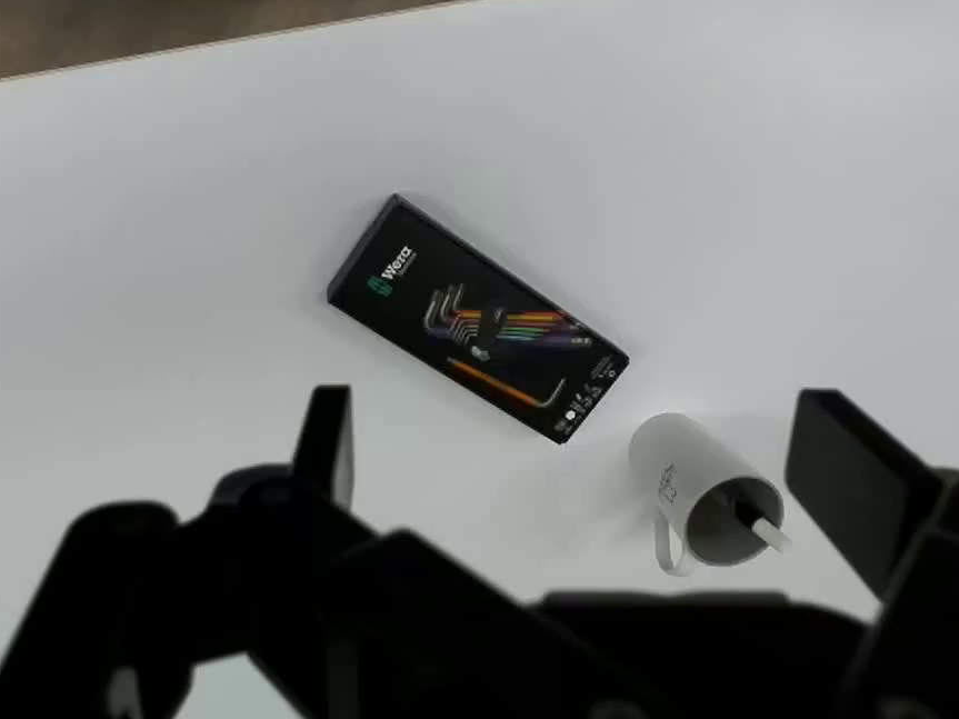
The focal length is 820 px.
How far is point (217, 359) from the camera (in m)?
0.664
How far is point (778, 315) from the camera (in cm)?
73.5
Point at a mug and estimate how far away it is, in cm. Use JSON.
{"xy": [698, 478], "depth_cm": 64.8}
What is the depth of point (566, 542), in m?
0.781
